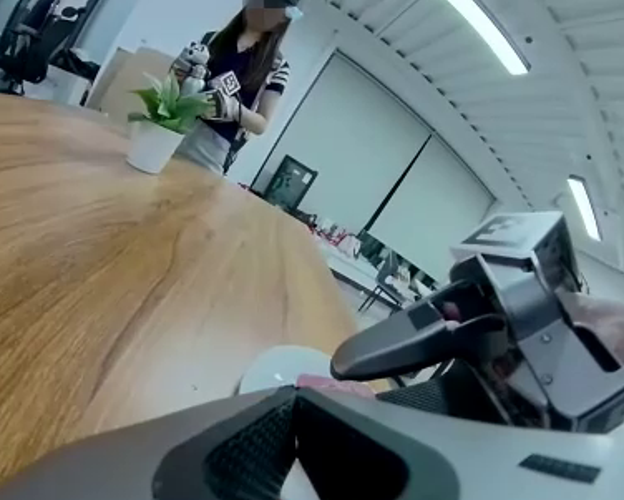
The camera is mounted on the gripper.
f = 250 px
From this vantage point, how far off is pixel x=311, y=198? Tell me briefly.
The depth is 342.5 cm.
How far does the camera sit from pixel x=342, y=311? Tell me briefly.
It's roughly 41.2 cm from the lens.
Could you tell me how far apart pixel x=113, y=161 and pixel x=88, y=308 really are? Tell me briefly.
Around 39.0 cm, point to point.
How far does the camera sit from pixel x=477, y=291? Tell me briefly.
About 14.1 cm.
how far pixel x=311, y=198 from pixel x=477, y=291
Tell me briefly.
The distance is about 336.7 cm.
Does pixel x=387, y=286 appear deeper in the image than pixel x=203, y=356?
Yes
